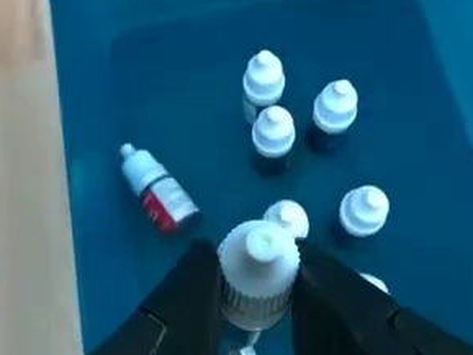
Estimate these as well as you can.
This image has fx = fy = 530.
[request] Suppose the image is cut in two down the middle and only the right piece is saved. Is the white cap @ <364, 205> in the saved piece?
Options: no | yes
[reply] yes
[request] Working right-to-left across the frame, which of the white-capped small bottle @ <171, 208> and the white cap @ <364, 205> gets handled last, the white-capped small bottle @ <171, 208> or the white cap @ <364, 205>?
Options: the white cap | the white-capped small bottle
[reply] the white-capped small bottle
